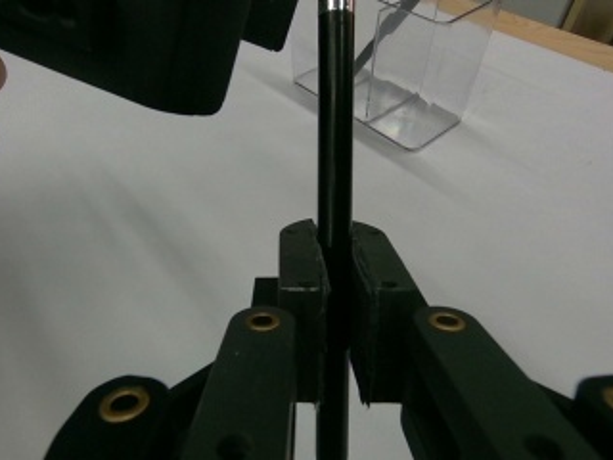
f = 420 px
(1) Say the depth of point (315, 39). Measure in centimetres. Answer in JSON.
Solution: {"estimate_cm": 30}
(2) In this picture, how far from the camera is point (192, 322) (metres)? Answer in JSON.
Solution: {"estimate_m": 0.20}
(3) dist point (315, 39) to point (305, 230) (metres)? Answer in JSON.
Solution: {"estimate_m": 0.25}
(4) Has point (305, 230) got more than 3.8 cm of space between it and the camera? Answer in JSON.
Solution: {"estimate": true}
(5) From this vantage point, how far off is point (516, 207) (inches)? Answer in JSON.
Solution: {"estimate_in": 10}
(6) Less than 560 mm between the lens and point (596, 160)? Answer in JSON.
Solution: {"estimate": true}
